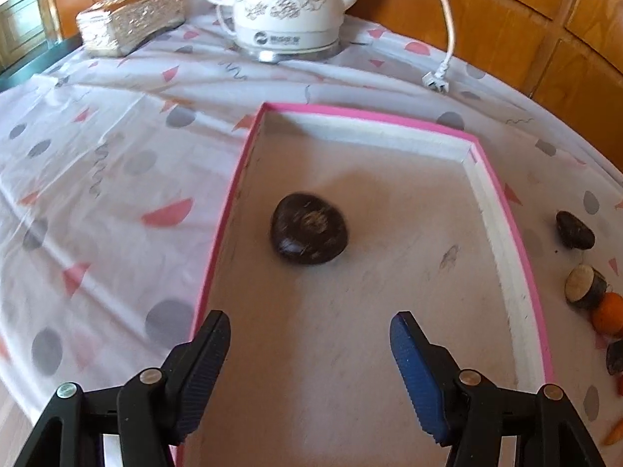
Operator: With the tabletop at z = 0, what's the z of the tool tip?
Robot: About 34 mm.
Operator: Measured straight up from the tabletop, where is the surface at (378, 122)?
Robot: About 22 mm.
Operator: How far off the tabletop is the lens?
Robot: About 161 mm.
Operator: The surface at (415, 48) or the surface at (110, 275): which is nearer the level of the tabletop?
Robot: The surface at (110, 275).
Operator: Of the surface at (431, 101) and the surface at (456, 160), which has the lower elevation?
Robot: The surface at (456, 160).
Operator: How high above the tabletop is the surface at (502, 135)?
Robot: About 16 mm.
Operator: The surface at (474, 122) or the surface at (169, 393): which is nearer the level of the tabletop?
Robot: The surface at (474, 122).
